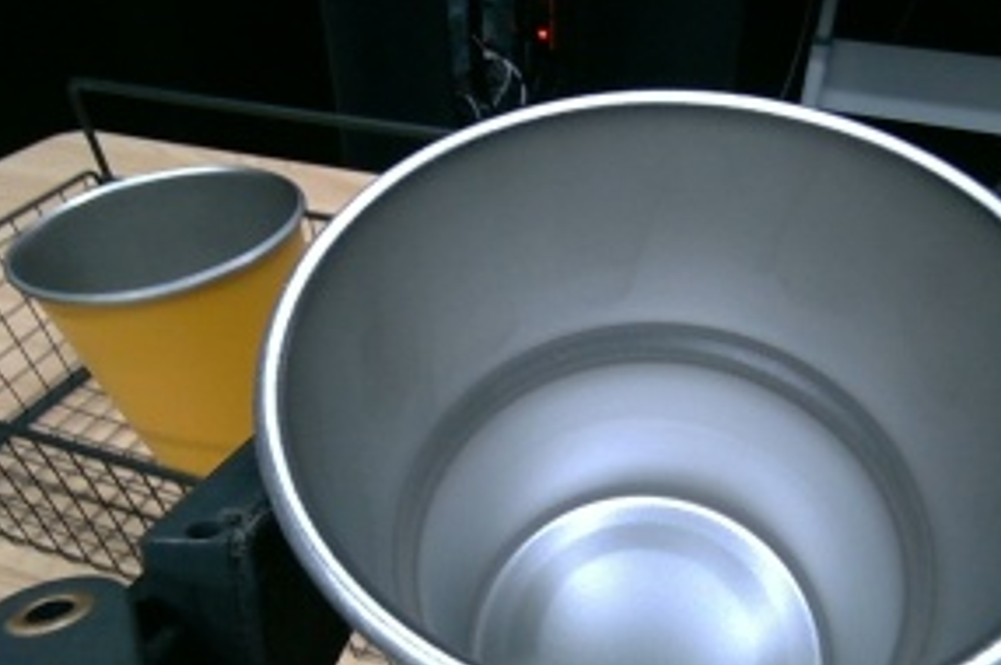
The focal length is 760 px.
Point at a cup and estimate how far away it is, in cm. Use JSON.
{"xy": [155, 264], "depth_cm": 26.8}
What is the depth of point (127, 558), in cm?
27.7
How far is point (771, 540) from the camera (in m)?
0.124
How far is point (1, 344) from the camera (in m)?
0.372
